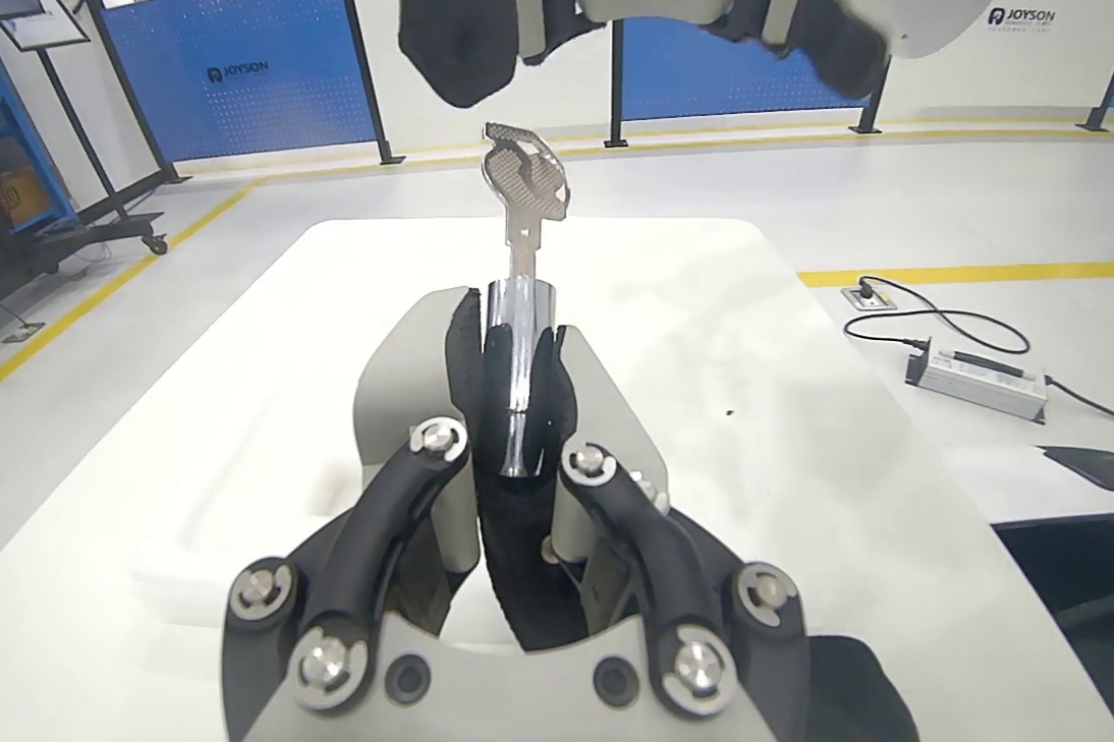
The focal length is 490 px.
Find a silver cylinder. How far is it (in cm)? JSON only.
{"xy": [519, 304], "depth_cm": 13.1}
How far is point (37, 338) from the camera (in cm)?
166.9
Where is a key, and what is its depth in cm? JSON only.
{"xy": [519, 166], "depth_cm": 14.0}
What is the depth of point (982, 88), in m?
2.670
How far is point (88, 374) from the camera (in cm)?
146.7
